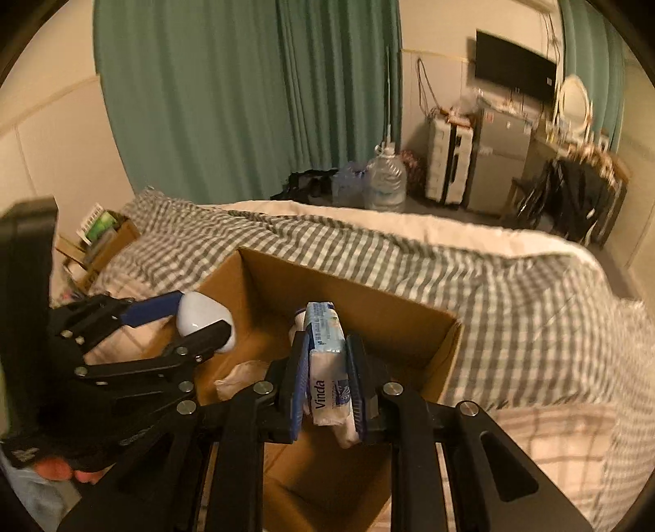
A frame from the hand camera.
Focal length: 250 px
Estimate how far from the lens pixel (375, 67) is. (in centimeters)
I'd estimate 144.7 cm.
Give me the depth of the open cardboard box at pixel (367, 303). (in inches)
8.0 in or so.
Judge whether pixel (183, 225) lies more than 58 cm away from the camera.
no
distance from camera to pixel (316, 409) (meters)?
Looks like 0.117 m.
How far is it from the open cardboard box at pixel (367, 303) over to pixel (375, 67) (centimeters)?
Estimated: 207.9 cm.
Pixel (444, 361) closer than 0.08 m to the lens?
no
